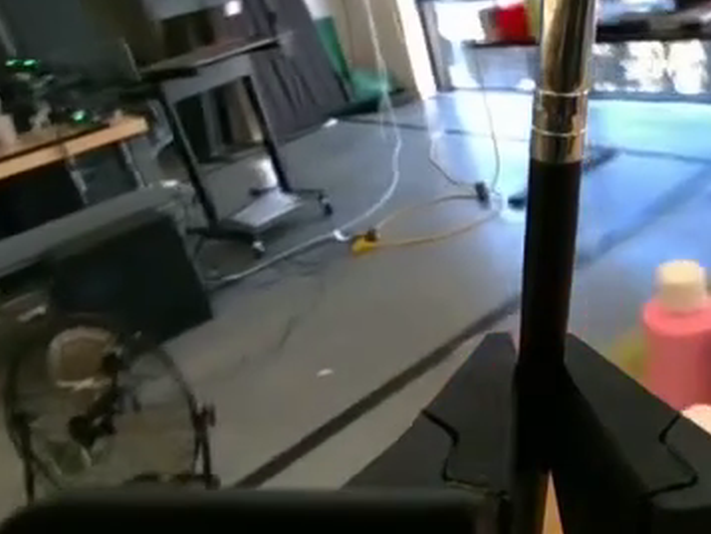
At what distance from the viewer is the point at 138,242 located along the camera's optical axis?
2627 millimetres

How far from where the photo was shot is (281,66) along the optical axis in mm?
5013

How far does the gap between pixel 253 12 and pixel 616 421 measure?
11.149 feet

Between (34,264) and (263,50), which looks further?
(263,50)

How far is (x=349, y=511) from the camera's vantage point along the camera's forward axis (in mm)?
36

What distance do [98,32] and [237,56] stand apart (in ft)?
2.41

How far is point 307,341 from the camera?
8.031 ft

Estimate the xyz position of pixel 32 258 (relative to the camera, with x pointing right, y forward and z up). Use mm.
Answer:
(-1172, 2604, 37)

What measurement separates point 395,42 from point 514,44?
267.0cm

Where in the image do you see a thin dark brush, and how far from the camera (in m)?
(544, 184), 0.082 m

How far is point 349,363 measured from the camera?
223.1 cm

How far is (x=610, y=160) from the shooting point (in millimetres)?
3176

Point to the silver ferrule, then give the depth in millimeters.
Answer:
[558,110], 77 millimeters

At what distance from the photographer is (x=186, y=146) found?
3228mm

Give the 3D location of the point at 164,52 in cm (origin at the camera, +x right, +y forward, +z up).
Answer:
(-84.9, 306.9, 97.3)

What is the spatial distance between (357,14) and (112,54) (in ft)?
8.01

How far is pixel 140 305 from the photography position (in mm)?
2681

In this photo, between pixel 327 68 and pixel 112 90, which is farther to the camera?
pixel 327 68

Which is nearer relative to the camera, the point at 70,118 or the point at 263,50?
the point at 70,118
